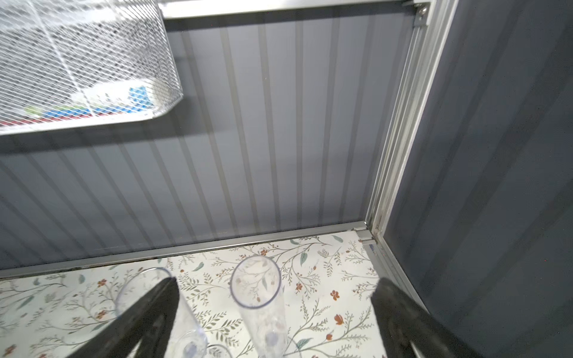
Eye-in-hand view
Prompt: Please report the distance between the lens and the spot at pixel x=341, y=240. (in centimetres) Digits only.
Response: 49.0

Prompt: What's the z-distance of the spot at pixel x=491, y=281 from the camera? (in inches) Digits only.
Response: 10.6

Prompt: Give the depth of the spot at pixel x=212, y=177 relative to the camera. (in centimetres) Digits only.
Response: 43.5

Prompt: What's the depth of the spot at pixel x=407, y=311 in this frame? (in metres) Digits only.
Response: 0.075

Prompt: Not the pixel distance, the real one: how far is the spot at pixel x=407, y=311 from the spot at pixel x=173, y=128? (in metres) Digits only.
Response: 0.399

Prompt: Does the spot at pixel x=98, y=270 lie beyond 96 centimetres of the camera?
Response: no

